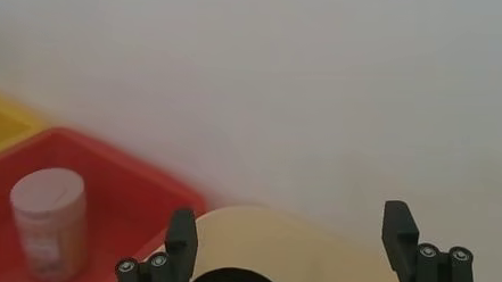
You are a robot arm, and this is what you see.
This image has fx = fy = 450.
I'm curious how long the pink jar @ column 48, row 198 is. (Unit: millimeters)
I make the pink jar @ column 48, row 198 about 87 millimeters.

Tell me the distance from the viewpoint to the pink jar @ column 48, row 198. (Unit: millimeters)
The camera is 317 millimeters from the pink jar @ column 48, row 198.

